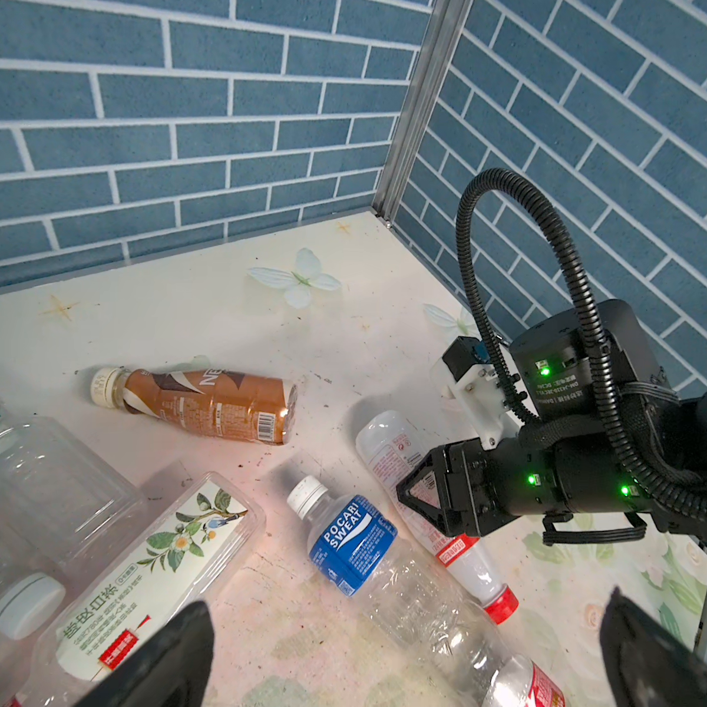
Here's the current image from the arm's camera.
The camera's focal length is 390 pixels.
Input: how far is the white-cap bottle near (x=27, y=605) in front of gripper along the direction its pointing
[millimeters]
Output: Along where the gripper points, the separation between its tips and the white-cap bottle near (x=27, y=605) is 101 millimeters.
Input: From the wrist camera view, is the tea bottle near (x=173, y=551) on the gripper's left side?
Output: Yep.
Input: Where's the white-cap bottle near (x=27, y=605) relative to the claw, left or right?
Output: Relative to the end effector, the white-cap bottle near (x=27, y=605) falls on the left.
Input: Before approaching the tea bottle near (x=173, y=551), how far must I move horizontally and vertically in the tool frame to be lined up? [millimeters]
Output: The sideways and vertical offset from the gripper's axis to the tea bottle near (x=173, y=551) is 153 millimeters to the left and 123 millimeters down.
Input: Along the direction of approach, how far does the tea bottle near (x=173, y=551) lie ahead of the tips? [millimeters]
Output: The forward offset of the tea bottle near (x=173, y=551) from the gripper's fingertips along the approach axis is 132 millimeters.
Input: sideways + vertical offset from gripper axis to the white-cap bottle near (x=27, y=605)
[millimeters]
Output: The in-plane displacement from the gripper axis to the white-cap bottle near (x=27, y=605) amounts to 228 millimeters to the left and 131 millimeters down.
